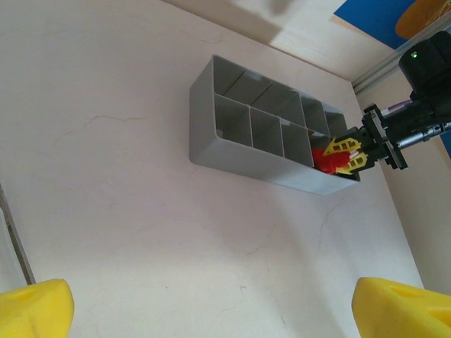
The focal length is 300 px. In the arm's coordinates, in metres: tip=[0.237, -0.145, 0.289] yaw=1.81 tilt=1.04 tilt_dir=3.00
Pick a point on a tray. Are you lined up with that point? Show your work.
Tray: pixel (246, 144)
Where the gripper would land if lowered vertically: (70, 327)
Error right in the picture ≈ 0.185 m
Error up in the picture ≈ 0.243 m
Picture right, in the arm's axes = (cos(yaw), sin(yaw)) = (cos(1.81), sin(1.81)) = (-0.237, 0.972)
Picture up, in the arm's axes = (-sin(yaw), cos(yaw)) = (-0.972, -0.237)
Move = error right × picture right + error up × picture up = 0.185 × (-0.237, 0.972) + 0.243 × (-0.972, -0.237) = (-0.280, 0.122) m
Target = tip + move = (0.237, -0.145) + (-0.280, 0.122) = (-0.043, -0.023) m
Distance to move = √((-0.280)² + 0.122²) = 0.305 m
Lined up (within 0.02 m)? 0.305 ≥ 0.02, so no
